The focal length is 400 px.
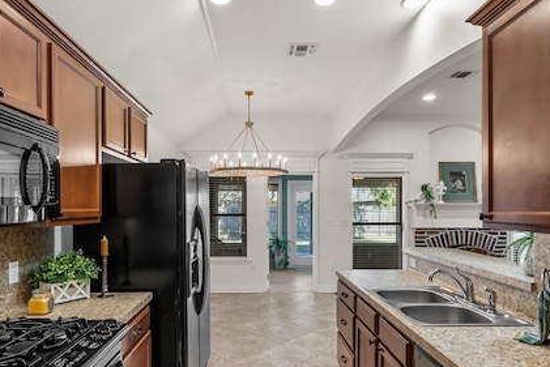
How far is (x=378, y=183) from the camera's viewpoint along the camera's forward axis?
6.84 meters

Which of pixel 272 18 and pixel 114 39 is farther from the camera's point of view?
pixel 272 18

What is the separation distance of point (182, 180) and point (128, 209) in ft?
1.34

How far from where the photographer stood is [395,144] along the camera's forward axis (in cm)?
662

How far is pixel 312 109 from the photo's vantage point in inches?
249

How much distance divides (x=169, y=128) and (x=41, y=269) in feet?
11.2

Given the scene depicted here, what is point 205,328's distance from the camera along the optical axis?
330 cm

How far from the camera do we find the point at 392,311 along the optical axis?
2159 mm

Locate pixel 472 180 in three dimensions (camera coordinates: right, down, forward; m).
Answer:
(3.11, -0.03, 6.47)

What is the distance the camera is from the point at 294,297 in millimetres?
6451

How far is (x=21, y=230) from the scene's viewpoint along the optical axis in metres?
2.30

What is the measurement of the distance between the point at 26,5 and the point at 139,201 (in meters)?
1.28

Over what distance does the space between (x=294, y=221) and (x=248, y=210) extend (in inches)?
119

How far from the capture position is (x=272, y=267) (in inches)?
369

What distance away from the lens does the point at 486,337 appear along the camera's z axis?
1726 millimetres

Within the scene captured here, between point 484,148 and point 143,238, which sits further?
point 143,238

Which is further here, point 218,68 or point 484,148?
point 218,68

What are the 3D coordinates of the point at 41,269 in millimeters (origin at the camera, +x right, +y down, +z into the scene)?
(-1397, 516, 2349)

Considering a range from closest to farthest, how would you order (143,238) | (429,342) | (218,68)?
(429,342)
(143,238)
(218,68)

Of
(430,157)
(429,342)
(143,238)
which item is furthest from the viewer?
(430,157)

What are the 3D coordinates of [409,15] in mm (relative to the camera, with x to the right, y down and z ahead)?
(1038, -1299, 3204)

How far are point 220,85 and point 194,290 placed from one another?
2.98 m

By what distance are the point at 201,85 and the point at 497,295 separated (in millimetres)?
3698
